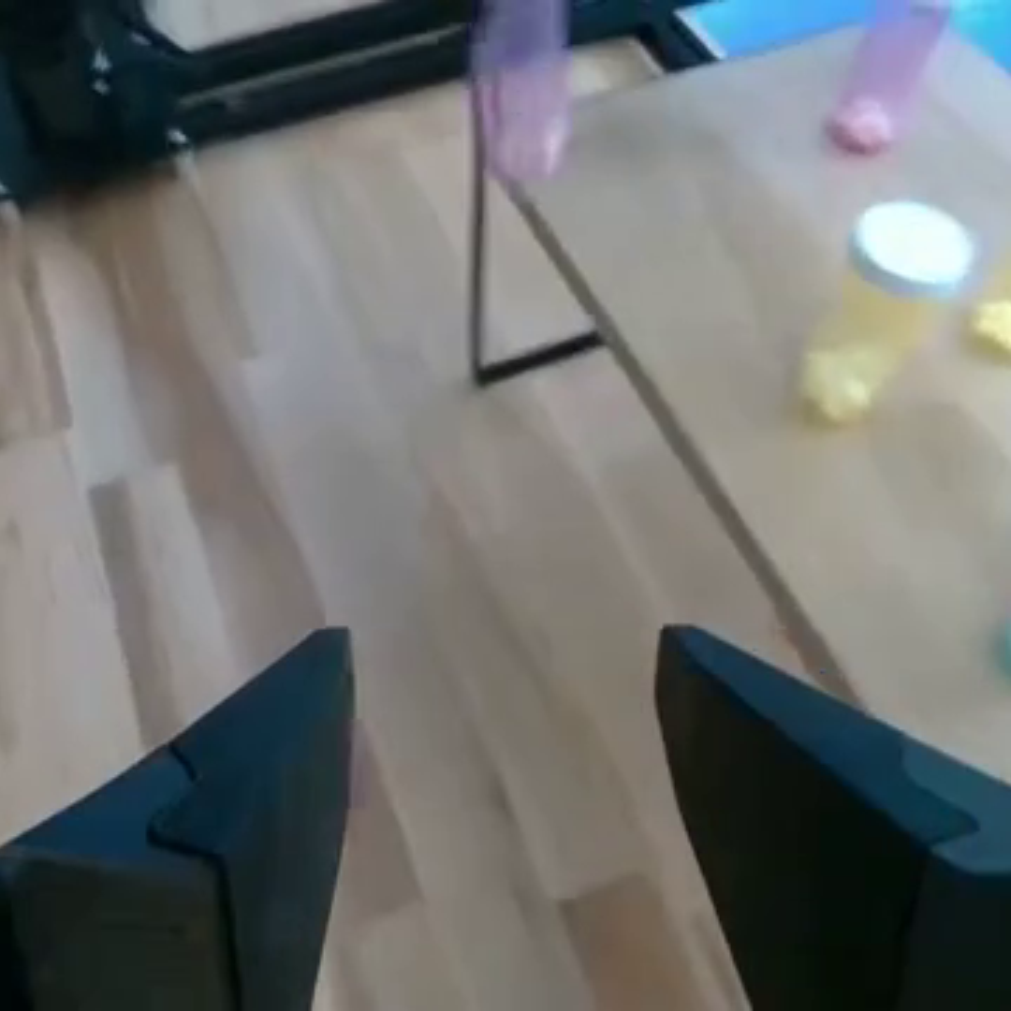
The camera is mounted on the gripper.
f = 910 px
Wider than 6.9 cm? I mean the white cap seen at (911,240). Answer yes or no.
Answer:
No.
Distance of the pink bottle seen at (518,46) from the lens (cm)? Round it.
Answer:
25 cm.
